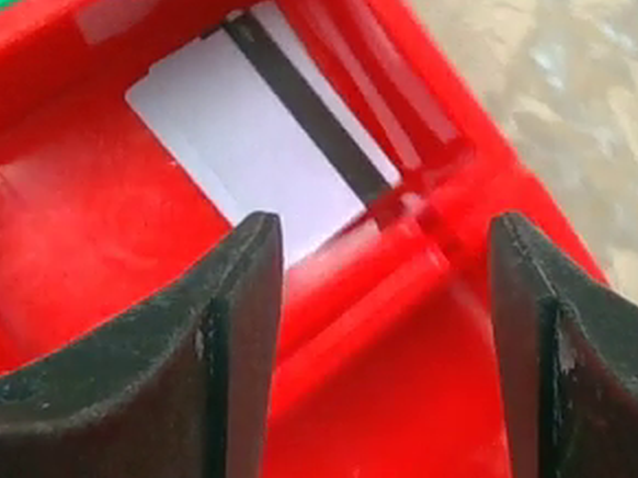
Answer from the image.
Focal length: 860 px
Checking: how far is the spot at (621, 439) from my camera right now?
2.6 inches

How far does the camera sit from the spot at (354, 40)?
10.7 inches

Is the spot at (391, 93) at a shallower depth than the spot at (582, 187)? (Y/N)
Y

Tell me the depth offset from the spot at (553, 391) to the spot at (130, 134).
8.4 inches

Length of the straight line joining the spot at (391, 93) and the spot at (354, 40)?
0.8 inches

Let me check the distance from the spot at (130, 134) to the spot at (400, 387).
5.2 inches

